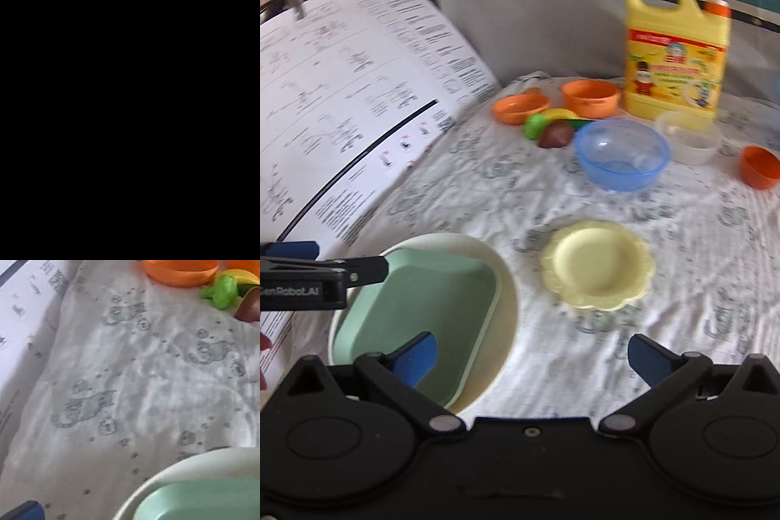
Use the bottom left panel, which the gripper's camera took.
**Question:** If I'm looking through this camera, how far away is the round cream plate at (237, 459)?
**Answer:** 23.4 centimeters

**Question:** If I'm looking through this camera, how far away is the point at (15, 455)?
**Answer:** 26.1 centimeters

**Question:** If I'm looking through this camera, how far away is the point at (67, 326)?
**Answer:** 38.0 centimeters

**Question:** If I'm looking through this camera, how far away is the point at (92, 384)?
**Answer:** 31.2 centimeters

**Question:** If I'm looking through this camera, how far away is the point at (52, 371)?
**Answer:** 32.8 centimeters

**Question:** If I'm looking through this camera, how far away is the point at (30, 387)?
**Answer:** 35.3 centimeters

